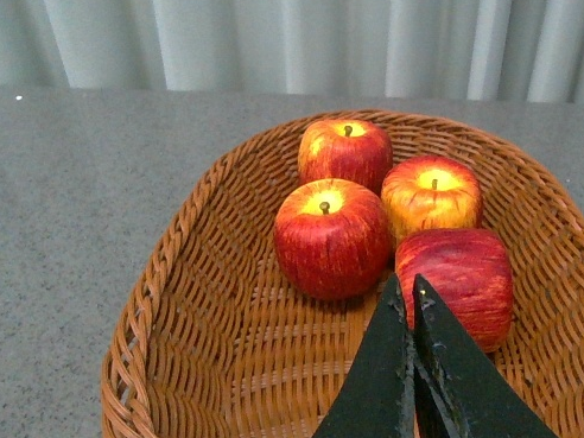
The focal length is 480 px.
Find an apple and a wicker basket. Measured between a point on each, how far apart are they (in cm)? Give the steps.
Apple: at (331, 222), depth ≈ 26.1 cm
Wicker basket: at (226, 365), depth ≈ 25.2 cm
Offset across the image ≈ 9.4 cm
Depth offset = 26.1 − 25.2 = 0.9 cm
Total distance = √(offset across the image² + depth offset²) = √(9.4² + 0.9²) = 9.4 cm
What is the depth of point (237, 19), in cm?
63.1
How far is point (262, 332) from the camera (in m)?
0.276
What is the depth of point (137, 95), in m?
0.635
